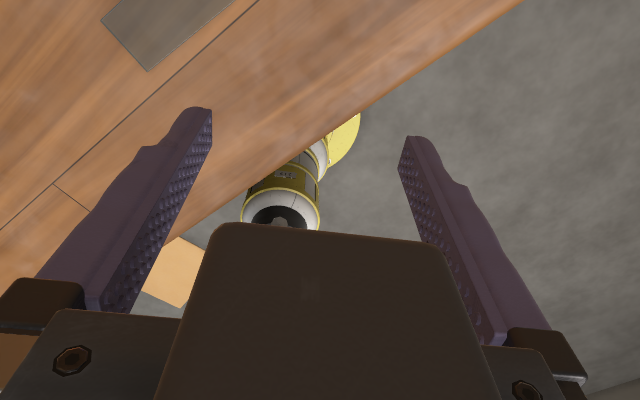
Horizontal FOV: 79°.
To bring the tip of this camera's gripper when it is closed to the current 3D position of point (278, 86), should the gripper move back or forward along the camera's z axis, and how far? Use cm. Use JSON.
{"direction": "forward", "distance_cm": 18.0}

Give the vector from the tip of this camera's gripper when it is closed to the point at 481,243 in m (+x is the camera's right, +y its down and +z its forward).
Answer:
(0.049, 0.038, -0.059)

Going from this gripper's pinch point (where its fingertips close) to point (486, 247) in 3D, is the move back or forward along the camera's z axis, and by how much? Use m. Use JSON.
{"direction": "back", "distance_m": 0.060}

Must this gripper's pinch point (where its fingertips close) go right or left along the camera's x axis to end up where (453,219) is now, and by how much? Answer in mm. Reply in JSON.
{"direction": "right", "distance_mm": 45}

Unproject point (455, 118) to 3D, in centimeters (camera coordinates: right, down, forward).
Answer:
(44.3, -26.7, 127.6)

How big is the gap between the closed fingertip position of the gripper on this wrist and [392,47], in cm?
20.3

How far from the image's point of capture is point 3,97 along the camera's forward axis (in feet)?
1.15

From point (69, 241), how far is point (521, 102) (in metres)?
1.39

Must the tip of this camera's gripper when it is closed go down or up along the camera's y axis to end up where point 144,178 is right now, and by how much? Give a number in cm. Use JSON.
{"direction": "down", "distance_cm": 2.0}

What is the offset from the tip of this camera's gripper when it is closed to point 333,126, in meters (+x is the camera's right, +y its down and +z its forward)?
(0.018, -0.044, 0.203)

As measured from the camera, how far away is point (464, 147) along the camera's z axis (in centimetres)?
133.5

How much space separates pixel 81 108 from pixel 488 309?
388mm

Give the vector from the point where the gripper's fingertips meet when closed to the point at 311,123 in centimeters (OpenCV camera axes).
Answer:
(-0.3, -4.6, 20.0)

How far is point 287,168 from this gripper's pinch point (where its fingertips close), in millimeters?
646

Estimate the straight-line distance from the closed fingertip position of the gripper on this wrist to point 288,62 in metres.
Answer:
0.19

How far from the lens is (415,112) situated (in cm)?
126.4

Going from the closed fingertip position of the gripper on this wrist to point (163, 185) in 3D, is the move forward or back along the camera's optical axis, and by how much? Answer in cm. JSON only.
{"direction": "back", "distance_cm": 5.7}

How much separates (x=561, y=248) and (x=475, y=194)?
49.0 cm

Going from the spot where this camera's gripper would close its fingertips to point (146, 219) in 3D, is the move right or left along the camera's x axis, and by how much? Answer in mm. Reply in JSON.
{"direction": "left", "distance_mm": 39}

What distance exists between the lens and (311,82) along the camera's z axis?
1.132 ft
